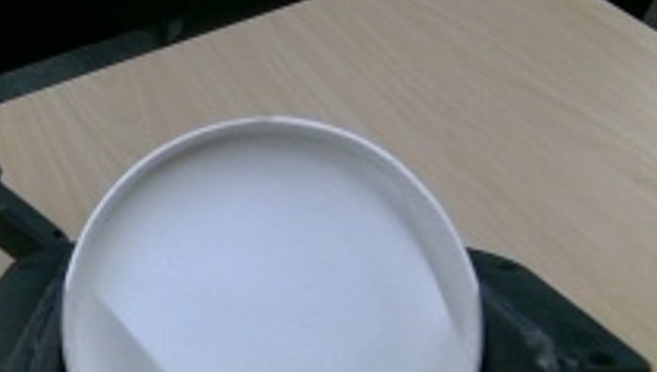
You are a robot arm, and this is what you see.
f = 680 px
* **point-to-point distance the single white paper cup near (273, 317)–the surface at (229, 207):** 14 mm
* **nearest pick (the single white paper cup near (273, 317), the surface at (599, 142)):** the single white paper cup near (273, 317)
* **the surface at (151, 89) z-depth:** 468 mm
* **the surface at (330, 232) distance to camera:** 85 mm
